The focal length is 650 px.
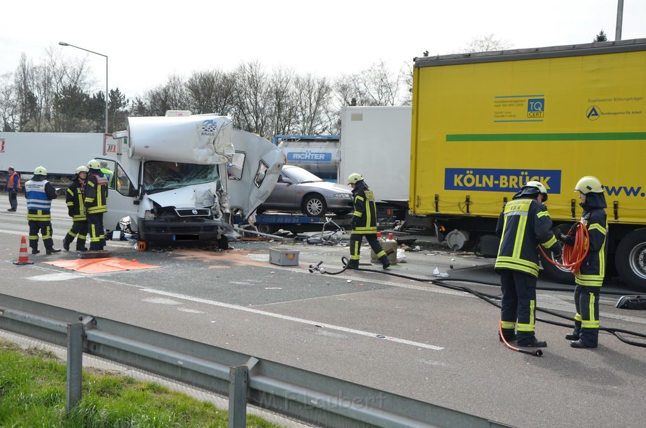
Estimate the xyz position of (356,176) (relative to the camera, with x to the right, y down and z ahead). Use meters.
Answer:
(0.60, -0.68, 11.75)

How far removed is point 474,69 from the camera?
11312mm

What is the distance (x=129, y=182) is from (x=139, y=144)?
2.88 feet

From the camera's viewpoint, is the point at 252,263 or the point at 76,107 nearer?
the point at 252,263

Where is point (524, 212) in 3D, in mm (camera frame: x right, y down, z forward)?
(2021, -16, 6512)

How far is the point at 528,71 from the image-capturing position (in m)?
10.9

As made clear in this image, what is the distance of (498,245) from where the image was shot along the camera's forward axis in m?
11.4

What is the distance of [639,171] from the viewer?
32.7ft

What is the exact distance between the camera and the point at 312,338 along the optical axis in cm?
672

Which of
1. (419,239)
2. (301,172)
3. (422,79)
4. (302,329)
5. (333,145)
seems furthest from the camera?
(333,145)

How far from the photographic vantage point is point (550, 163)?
10.7 metres

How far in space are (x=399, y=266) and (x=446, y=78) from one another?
357 cm

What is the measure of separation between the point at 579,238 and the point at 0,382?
17.8 feet

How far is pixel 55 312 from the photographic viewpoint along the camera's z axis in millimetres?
4180

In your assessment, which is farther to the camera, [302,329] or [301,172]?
[301,172]

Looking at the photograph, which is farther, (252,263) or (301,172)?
(301,172)

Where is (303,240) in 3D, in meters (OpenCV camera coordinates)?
(-0.49, 0.66, 16.09)

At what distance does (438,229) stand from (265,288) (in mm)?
4086

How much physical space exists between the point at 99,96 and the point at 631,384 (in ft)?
249

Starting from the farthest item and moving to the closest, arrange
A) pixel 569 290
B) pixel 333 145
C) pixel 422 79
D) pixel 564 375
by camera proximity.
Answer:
pixel 333 145, pixel 422 79, pixel 569 290, pixel 564 375

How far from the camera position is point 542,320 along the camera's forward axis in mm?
7625

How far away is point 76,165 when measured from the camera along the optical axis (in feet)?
119

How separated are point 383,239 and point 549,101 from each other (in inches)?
161
